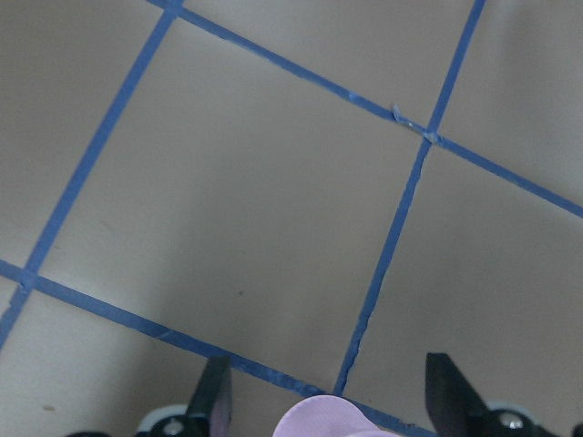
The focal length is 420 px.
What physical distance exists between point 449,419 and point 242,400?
0.721 feet

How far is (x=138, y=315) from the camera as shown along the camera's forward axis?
0.311 metres

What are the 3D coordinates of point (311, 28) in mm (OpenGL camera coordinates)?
(16, 171, -376)

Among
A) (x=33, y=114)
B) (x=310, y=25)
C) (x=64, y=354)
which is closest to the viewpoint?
(x=64, y=354)

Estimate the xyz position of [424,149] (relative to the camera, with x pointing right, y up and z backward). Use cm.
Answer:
(11.7, 6.3, -37.8)

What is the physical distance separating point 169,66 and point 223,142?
0.253ft

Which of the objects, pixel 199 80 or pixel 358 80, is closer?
pixel 199 80

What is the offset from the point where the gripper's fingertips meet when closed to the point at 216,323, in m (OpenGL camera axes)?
(-0.071, -0.021, -0.160)

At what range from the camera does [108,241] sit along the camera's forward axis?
0.315 metres

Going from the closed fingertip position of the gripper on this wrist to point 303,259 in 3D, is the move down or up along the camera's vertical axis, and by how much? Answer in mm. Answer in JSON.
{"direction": "up", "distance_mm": 25}

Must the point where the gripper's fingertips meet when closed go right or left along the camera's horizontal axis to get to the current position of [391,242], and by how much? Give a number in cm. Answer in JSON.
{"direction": "right", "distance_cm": 7.0}

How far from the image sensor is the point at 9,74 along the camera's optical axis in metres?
0.321

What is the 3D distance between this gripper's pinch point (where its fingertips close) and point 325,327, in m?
0.178

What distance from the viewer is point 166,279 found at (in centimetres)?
31.9

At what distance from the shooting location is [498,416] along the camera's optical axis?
0.109 m

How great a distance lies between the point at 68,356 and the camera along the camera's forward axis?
0.298 meters

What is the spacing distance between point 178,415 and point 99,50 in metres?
0.319

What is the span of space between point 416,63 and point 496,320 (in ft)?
0.789

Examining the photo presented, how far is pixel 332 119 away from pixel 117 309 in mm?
229

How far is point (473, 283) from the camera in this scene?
365 mm

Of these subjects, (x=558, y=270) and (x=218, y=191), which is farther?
(x=558, y=270)

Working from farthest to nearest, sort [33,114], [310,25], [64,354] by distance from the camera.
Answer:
[310,25] > [33,114] > [64,354]

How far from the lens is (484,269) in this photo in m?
0.369

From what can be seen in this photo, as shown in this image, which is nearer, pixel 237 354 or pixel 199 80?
pixel 237 354

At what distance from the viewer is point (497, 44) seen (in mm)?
411

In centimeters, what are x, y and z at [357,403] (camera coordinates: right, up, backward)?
(5.0, -14.4, -33.0)

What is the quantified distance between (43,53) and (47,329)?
0.211 meters
